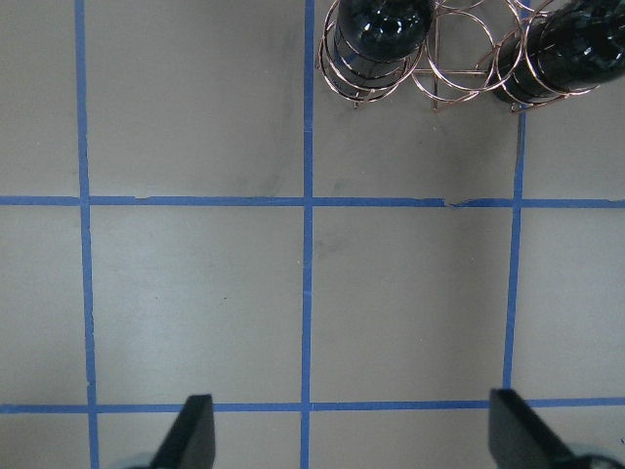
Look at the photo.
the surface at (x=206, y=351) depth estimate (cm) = 51.5
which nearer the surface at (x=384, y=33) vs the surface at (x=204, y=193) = surface at (x=384, y=33)
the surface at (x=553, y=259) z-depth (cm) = 52.0
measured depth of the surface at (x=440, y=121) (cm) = 49.8
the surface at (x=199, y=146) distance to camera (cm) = 49.0
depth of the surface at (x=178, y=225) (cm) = 49.8
